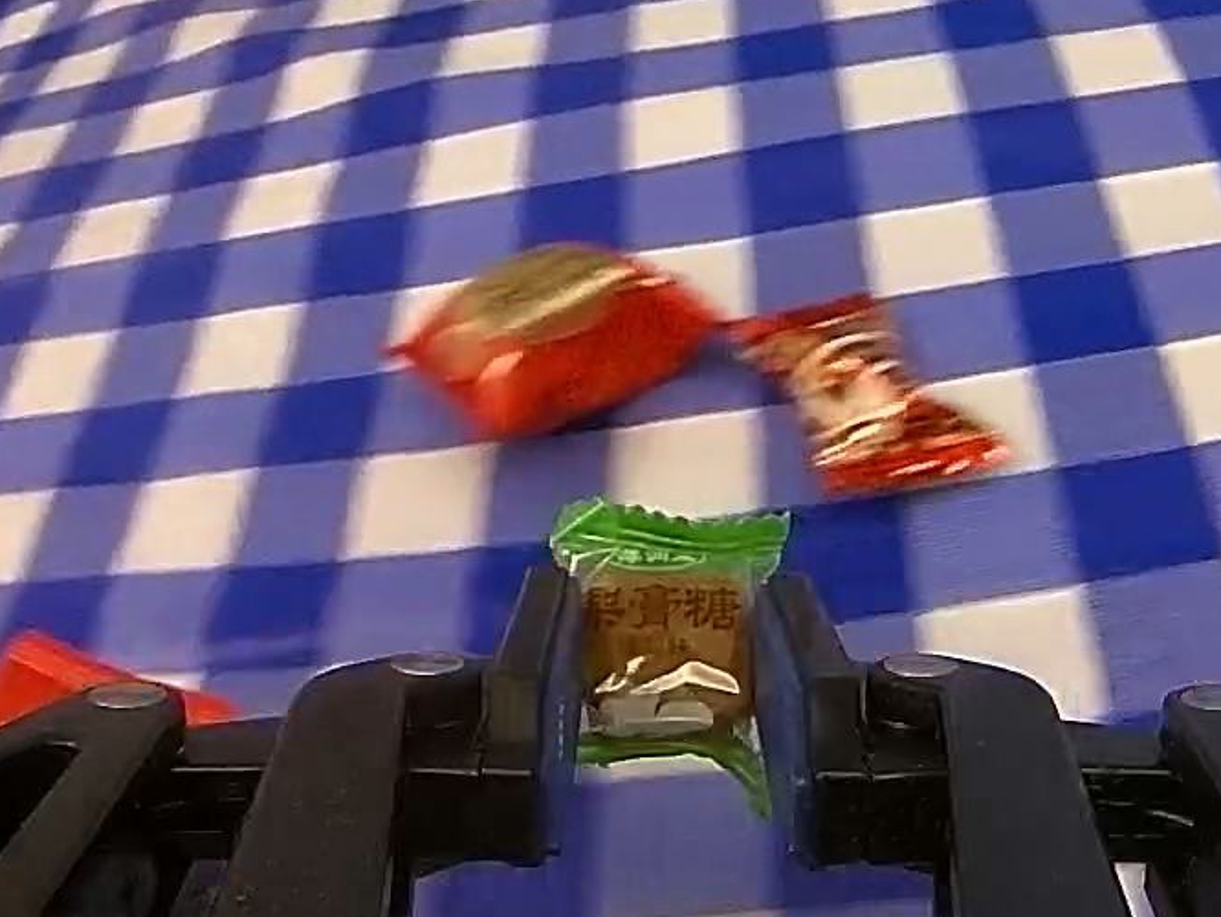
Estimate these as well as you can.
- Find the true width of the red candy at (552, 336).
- 2.0 inches
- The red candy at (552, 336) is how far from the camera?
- 10.5 inches
